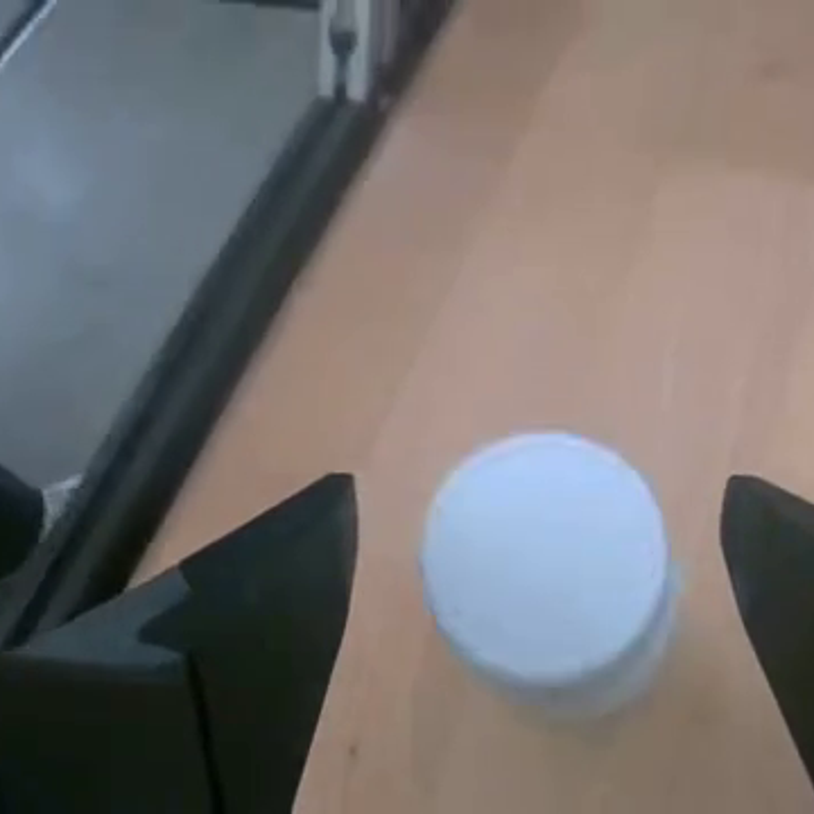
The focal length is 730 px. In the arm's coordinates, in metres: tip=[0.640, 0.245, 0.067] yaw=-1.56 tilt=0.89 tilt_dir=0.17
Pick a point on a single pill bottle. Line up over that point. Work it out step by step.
Single pill bottle: at (546, 561)
Spot straight below the gripper: (540, 525)
Gap right in the picture ≈ 0.002 m
Gap up in the picture ≈ -0.011 m
Picture right, in the arm's axes = (cos(yaw), sin(yaw)) = (cos(-1.56), sin(-1.56)) = (0.011, -1.000)
Picture up, in the arm's axes = (-sin(yaw), cos(yaw)) = (1.000, 0.011)
Move = gap right × picture right + gap up × picture up = 0.002 × (0.011, -1.000) + (-0.011) × (1.000, 0.011) = (-0.011, -0.002) m
New position = tip + move = (0.640, 0.245) + (-0.011, -0.002) = (0.629, 0.243) m
Length of the move = √((-0.011)² + (-0.002)²) = 0.011 m
Lined up before the move (within 0.02 m)? 0.011 < 0.02, so yes
